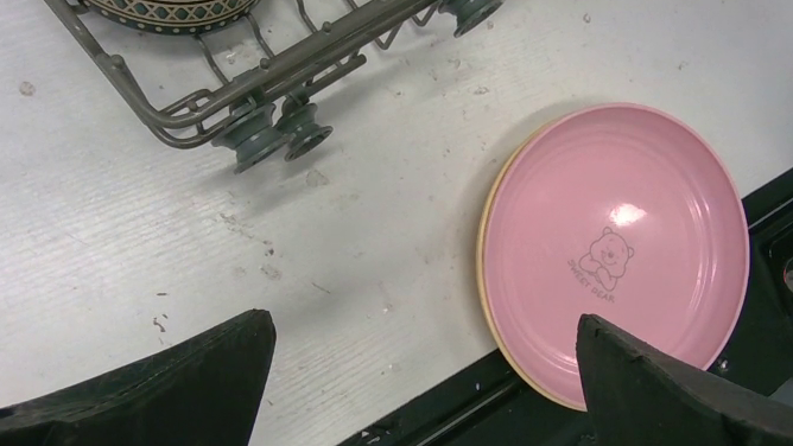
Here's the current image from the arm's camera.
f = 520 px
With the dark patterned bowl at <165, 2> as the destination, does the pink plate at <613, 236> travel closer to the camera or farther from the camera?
closer
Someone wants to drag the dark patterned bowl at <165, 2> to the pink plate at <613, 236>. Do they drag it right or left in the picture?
right
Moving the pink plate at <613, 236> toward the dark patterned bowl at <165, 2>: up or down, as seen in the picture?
up
